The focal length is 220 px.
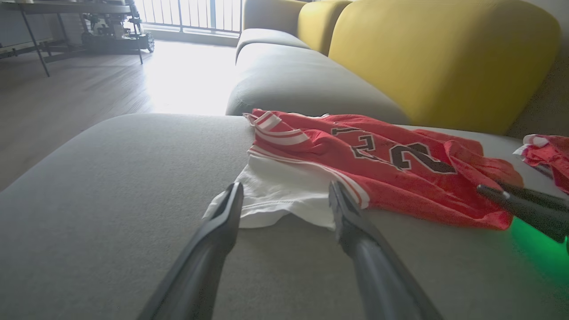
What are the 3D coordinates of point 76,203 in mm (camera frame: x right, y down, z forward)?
(-208, 49, 212)

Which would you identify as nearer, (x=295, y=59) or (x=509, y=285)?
(x=509, y=285)

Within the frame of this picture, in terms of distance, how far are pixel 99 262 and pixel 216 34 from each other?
367.6cm

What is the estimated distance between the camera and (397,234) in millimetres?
215

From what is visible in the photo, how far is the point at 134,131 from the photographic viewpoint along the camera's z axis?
0.342 meters

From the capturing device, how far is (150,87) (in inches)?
59.67

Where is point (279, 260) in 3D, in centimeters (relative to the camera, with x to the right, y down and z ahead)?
(-0.3, 8.9, 18.2)

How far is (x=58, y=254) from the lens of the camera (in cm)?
16.8

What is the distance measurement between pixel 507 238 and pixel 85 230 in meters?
0.423

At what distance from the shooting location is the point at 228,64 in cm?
231.9

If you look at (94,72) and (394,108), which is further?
(94,72)

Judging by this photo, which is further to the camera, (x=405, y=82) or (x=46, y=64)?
(x=46, y=64)

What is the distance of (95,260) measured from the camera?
16.6cm

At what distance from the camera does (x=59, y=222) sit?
19.2 cm

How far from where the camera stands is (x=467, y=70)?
1.885 feet

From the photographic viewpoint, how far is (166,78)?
5.631 ft

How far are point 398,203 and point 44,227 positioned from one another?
343mm

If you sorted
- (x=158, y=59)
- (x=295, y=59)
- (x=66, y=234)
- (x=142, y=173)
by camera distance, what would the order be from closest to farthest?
(x=66, y=234), (x=142, y=173), (x=295, y=59), (x=158, y=59)

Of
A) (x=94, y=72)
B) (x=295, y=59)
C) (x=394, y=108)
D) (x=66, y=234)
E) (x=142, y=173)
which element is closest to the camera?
(x=66, y=234)

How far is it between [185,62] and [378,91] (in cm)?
203.2

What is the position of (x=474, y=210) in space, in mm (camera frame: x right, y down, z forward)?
(218, 63, 240)

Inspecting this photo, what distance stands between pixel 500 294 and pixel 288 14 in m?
2.716

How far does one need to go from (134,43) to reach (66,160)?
254.9 cm
